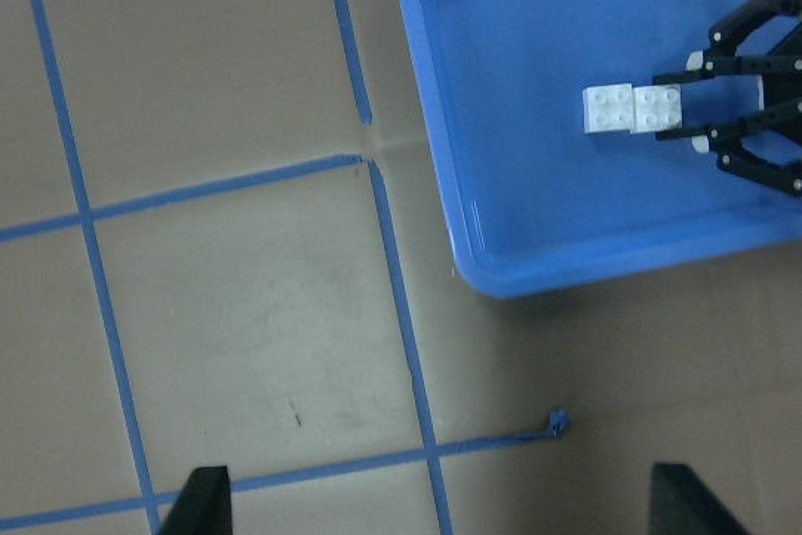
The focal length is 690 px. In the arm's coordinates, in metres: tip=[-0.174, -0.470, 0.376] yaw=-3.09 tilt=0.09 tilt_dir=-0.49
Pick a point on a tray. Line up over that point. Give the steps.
Tray: pixel (540, 3)
Going straight down, the gripper lands at: (446, 269)
Gap right in the picture ~ 0.073 m
Gap up in the picture ~ 0.205 m
Picture right, in the arm's axes = (cos(yaw), sin(yaw)) = (cos(-3.09), sin(-3.09)) = (-0.999, -0.052)
Picture up, in the arm's axes = (-sin(yaw), cos(yaw)) = (0.052, -0.999)
Move = gap right * picture right + gap up * picture up = 0.073 * (-0.999, -0.052) + 0.205 * (0.052, -0.999) = (-0.062, -0.209) m
New position = tip + move = (-0.174, -0.470) + (-0.062, -0.209) = (-0.236, -0.679) m
Distance to move = sqrt((-0.062)**2 + (-0.209)**2) = 0.218 m
Lined up to begin with (within 0.02 m)? 0.218 >= 0.02, so no
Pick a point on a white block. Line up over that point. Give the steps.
White block: pixel (610, 104)
Going straight down, the gripper lands at: (446, 269)
Gap right in the picture ~ 0.120 m
Gap up in the picture ~ 0.124 m
Picture right, in the arm's axes = (cos(yaw), sin(yaw)) = (cos(-3.09), sin(-3.09)) = (-0.999, -0.052)
Picture up, in the arm's axes = (-sin(yaw), cos(yaw)) = (0.052, -0.999)
Move = gap right * picture right + gap up * picture up = 0.120 * (-0.999, -0.052) + 0.124 * (0.052, -0.999) = (-0.113, -0.130) m
New position = tip + move = (-0.174, -0.470) + (-0.113, -0.130) = (-0.287, -0.600) m
Distance to move = sqrt((-0.113)**2 + (-0.130)**2) = 0.172 m
Lined up to begin with (within 0.02 m)? 0.172 >= 0.02, so no
